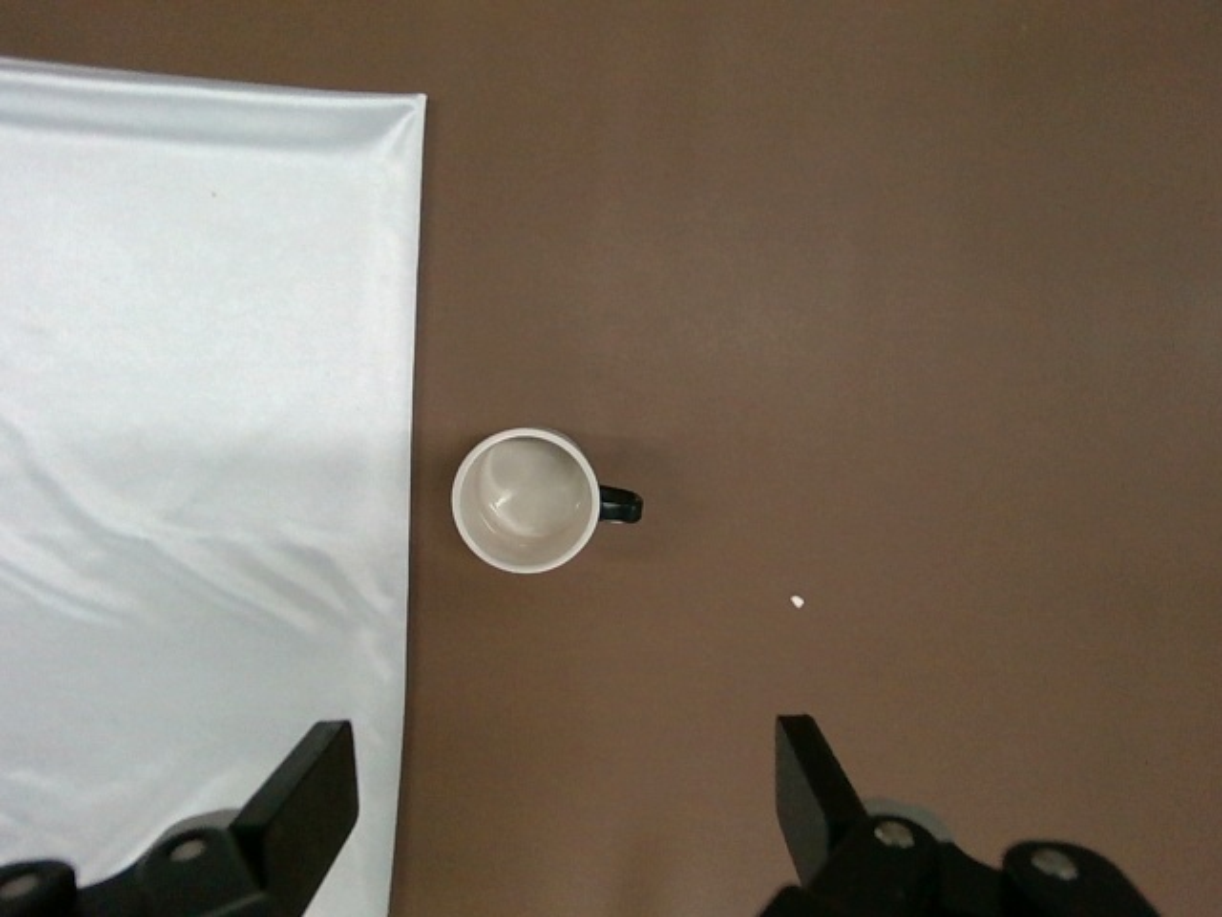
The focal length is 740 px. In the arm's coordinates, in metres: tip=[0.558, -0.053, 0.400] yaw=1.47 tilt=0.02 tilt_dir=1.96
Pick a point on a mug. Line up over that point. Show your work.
Mug: at (527, 497)
Where the gripper would land: (586, 496)
Offset right in the picture: about -0.045 m
Offset up in the picture: about -0.010 m
Picture right, in the arm's axes = (cos(yaw), sin(yaw)) = (cos(1.47), sin(1.47)) = (0.101, 0.995)
Picture up, in the arm's axes = (-sin(yaw), cos(yaw)) = (-0.995, 0.101)
Move = offset right * picture right + offset up * picture up = -0.045 * (0.101, 0.995) + (-0.010) * (-0.995, 0.101) = (0.005, -0.046) m
New position = tip + move = (0.558, -0.053) + (0.005, -0.046) = (0.563, -0.099) m
Length of the move = sqrt(0.005^2 + (-0.046)^2) = 0.046 m
Lined up already (within 0.02 m)? 0.046 >= 0.02, so no
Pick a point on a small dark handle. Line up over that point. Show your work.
Small dark handle: at (621, 505)
Where the gripper would land: (586, 496)
Offset right in the picture: about 0.024 m
Offset up in the picture: about -0.005 m
Picture right, in the arm's axes = (cos(yaw), sin(yaw)) = (cos(1.47), sin(1.47)) = (0.101, 0.995)
Picture up, in the arm's axes = (-sin(yaw), cos(yaw)) = (-0.995, 0.101)
Move = offset right * picture right + offset up * picture up = 0.024 * (0.101, 0.995) + (-0.005) * (-0.995, 0.101) = (0.007, 0.023) m
New position = tip + move = (0.558, -0.053) + (0.007, 0.023) = (0.565, -0.030) m
Length of the move = sqrt(0.007^2 + 0.023^2) = 0.024 m
Lined up already (within 0.02 m)? 0.024 >= 0.02, so no
